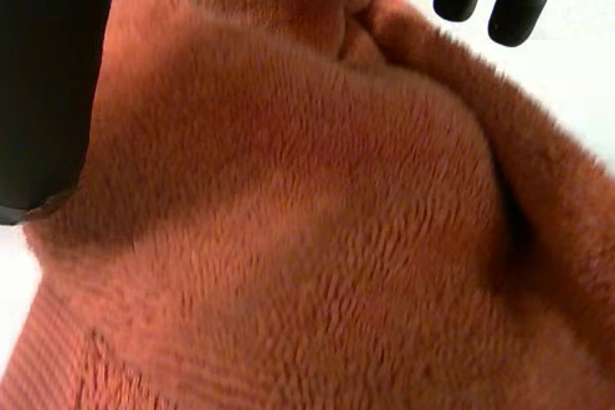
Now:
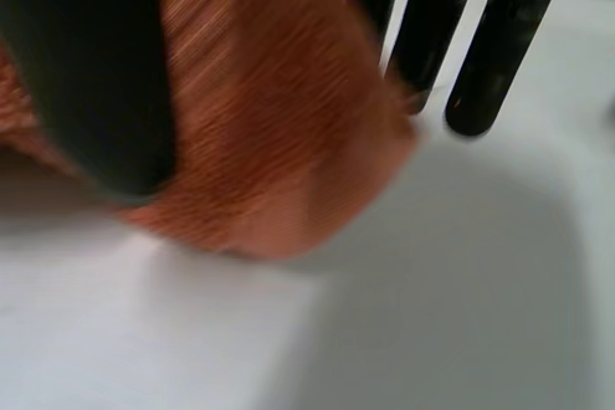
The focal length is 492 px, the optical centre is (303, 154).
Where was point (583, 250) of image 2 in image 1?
out of view
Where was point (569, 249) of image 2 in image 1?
out of view
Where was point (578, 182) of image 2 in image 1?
out of view
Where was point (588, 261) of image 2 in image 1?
out of view
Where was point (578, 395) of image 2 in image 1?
out of view
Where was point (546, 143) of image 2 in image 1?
out of view
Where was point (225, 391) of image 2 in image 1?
out of view
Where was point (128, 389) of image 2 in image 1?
out of view
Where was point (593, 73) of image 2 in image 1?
out of view
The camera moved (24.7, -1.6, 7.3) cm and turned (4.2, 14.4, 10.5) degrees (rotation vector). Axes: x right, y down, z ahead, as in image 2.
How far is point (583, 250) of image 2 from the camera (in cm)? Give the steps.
Same point in image 1: out of view, so can't triangulate
Estimated depth ≈ 14.1 cm
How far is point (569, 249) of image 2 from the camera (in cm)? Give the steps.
Same point in image 1: out of view, so can't triangulate
Estimated depth ≈ 14.1 cm
